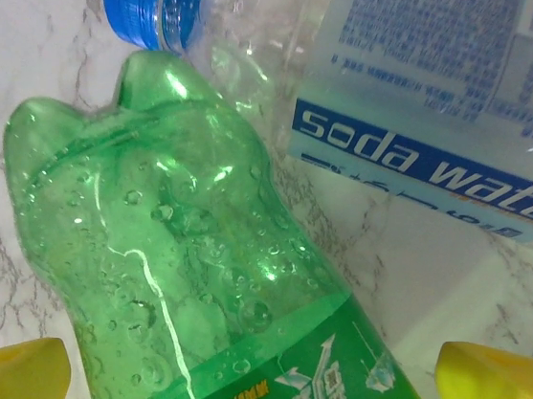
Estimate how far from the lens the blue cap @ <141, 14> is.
About 10.9 cm.

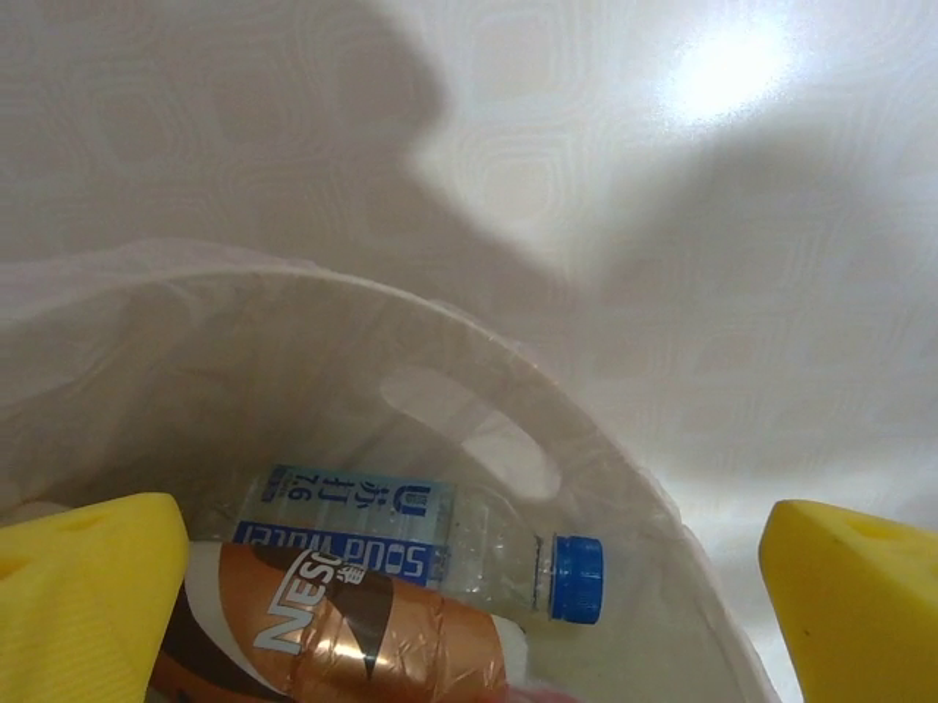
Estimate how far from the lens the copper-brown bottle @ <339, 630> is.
About 15.7 cm.

